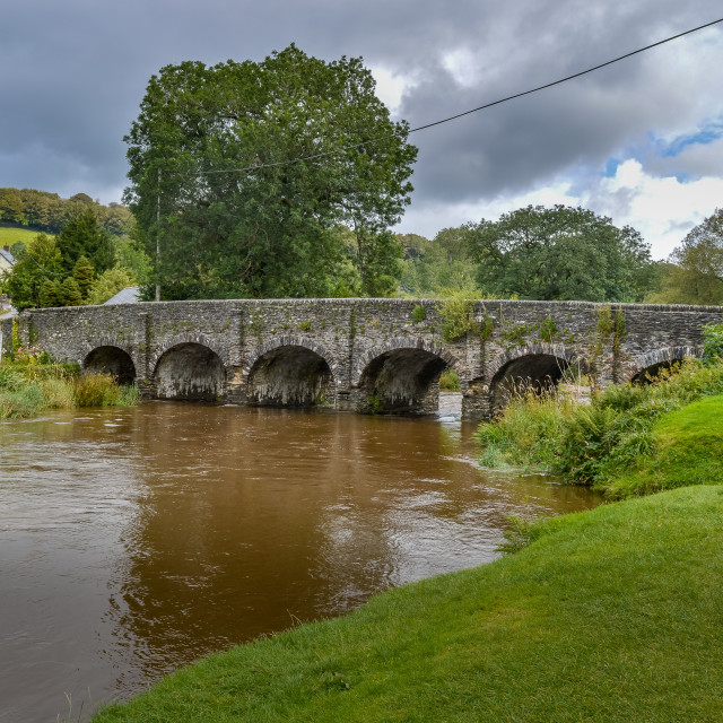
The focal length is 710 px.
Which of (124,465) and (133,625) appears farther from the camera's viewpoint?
(124,465)

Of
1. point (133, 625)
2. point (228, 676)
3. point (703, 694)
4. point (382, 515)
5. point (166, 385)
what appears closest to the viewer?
point (703, 694)

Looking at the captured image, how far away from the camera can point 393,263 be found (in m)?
30.2

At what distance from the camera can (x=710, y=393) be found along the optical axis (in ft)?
32.4

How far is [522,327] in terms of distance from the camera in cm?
1770

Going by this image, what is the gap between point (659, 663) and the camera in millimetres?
3035

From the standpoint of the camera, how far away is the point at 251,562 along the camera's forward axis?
6.44 meters

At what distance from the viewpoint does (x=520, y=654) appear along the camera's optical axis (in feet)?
10.6

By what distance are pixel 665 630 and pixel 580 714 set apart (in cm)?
87

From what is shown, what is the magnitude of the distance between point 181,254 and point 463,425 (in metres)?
14.9

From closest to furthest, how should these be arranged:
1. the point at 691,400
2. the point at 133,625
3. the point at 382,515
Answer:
the point at 133,625, the point at 382,515, the point at 691,400

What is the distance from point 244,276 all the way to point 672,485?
74.5 ft

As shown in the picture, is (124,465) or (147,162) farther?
(147,162)

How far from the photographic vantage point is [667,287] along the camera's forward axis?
3931cm

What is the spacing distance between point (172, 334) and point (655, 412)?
17.6m

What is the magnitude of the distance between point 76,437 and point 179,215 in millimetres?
15364

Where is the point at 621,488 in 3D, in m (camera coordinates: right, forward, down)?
(3.01, 8.22, 1.47)

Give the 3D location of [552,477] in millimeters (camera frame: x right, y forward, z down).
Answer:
(2761, 10258, 1670)

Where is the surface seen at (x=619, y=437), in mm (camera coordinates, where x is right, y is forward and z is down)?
(3413, 9406, 1008)

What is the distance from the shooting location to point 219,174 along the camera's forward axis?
26750 millimetres

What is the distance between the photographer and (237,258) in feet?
88.1

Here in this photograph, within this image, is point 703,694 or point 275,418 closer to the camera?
point 703,694

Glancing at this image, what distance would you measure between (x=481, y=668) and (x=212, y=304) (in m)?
20.7
